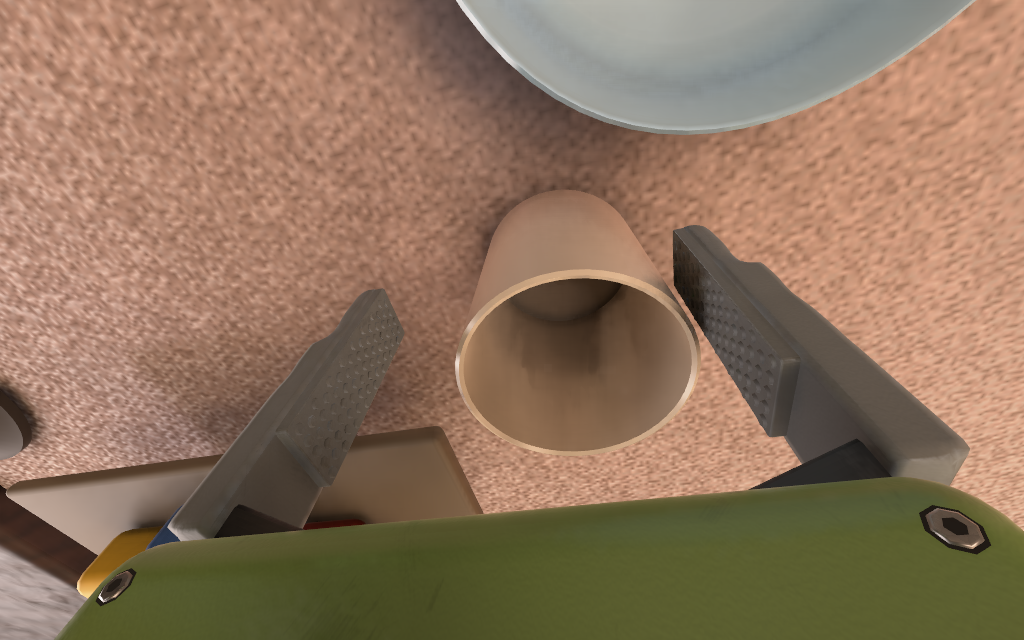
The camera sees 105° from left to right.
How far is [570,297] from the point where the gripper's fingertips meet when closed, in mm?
64

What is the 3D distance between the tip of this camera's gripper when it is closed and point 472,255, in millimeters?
64

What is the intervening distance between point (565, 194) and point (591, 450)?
0.344ft

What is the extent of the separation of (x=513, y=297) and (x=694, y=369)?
0.348 feet

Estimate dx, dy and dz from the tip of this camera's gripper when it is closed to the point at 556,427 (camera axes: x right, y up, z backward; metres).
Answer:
(0.012, -0.054, -0.007)

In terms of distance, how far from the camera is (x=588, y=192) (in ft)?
0.592

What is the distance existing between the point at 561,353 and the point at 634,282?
0.090 metres

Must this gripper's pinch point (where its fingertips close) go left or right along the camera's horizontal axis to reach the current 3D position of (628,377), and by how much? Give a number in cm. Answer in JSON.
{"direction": "right", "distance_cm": 4.2}

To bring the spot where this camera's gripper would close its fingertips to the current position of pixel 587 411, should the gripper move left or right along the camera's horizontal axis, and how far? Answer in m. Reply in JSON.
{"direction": "right", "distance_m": 0.025}

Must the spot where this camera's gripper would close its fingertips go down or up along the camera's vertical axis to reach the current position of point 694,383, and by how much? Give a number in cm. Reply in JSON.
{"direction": "down", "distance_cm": 3.2}

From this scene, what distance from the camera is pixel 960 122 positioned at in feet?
0.519

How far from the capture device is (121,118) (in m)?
0.173

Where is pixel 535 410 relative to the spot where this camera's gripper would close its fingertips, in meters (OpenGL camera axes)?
(0.004, -0.049, -0.012)

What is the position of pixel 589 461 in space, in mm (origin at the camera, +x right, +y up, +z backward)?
(56, -103, -285)

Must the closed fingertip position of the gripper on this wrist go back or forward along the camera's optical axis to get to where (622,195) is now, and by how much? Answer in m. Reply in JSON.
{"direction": "forward", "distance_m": 0.035}

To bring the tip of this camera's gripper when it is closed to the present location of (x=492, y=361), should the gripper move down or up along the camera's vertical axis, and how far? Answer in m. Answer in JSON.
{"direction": "down", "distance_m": 0.029}

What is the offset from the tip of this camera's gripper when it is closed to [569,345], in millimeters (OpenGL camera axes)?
(23, -25, -49)

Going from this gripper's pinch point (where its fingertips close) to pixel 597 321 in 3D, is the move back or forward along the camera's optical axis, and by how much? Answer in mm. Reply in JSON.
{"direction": "forward", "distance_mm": 55}

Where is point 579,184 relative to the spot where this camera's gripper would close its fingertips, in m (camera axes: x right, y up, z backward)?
(0.026, 0.049, -0.033)

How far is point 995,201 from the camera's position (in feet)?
0.570
